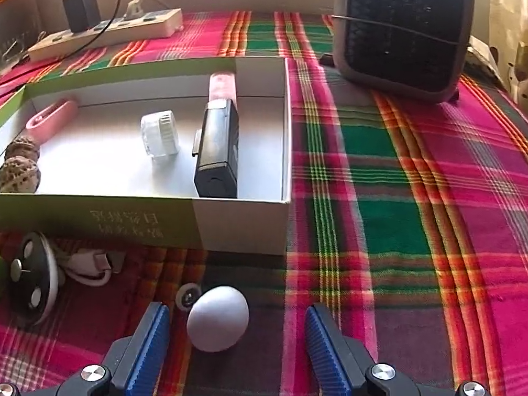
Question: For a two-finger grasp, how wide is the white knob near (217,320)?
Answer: 2.3 cm

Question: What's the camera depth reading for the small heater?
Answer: 17.5 cm

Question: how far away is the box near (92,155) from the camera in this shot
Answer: 20.6 cm

